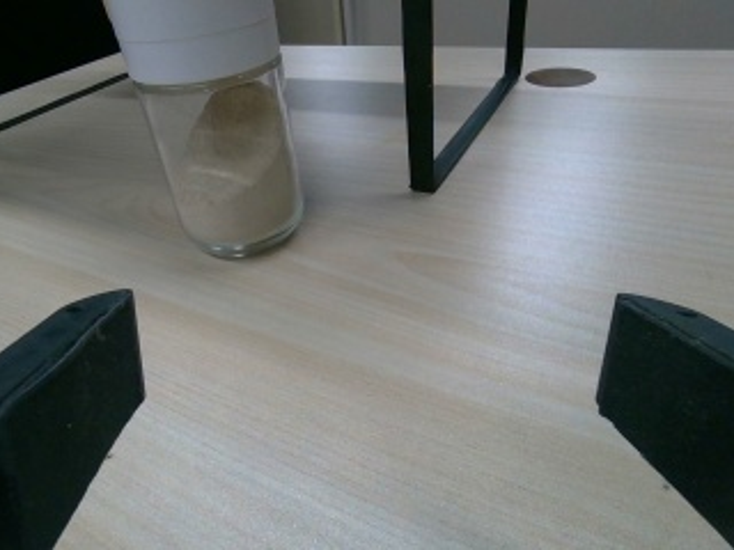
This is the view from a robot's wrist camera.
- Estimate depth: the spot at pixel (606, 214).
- I'd estimate 301 mm.
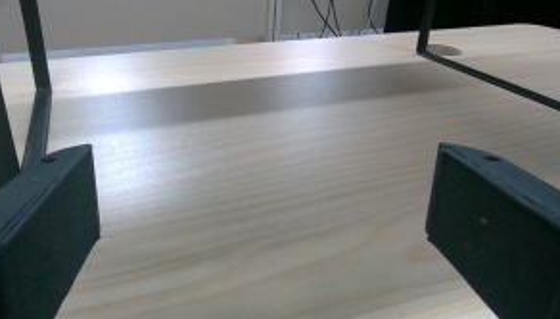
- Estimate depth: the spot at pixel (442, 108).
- I'd estimate 322 mm.
